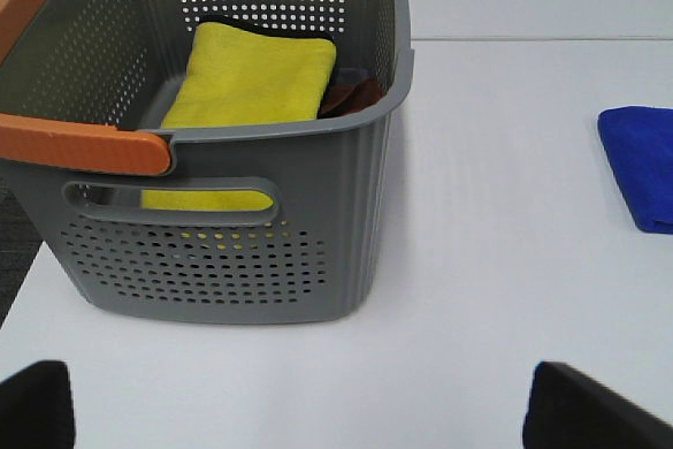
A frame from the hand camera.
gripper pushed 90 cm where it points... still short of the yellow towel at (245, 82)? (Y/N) N
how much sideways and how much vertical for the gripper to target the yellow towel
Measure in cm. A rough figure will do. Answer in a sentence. Getting the TCP in line with the yellow towel takes 5 cm to the left and 3 cm up.
